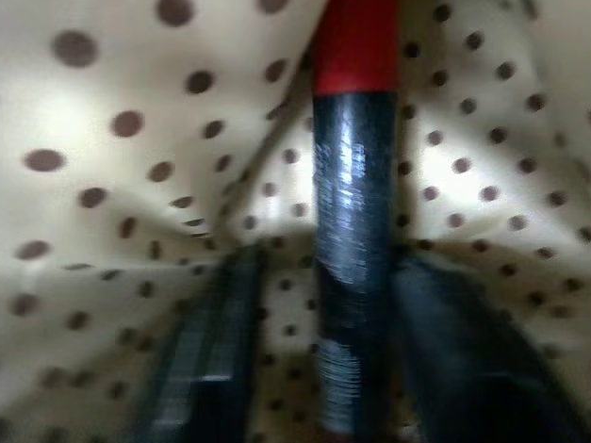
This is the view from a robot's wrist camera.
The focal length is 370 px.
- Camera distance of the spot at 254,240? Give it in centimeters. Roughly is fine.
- 10 cm
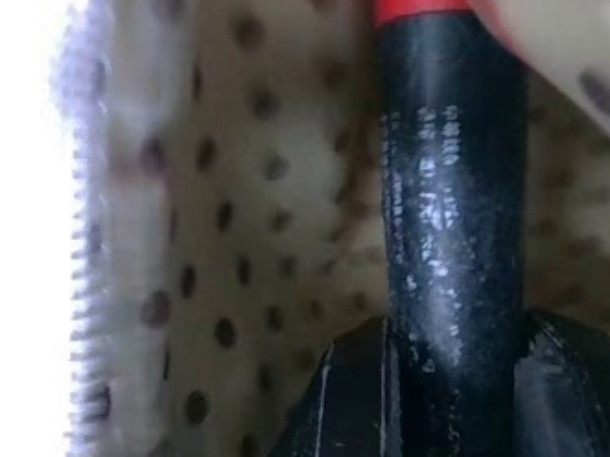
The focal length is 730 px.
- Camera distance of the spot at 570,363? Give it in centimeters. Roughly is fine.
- 8 cm
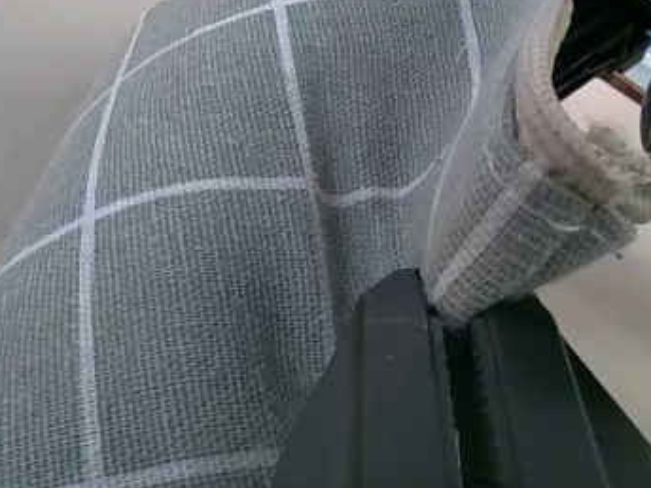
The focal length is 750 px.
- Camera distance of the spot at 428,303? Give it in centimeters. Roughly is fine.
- 8 cm
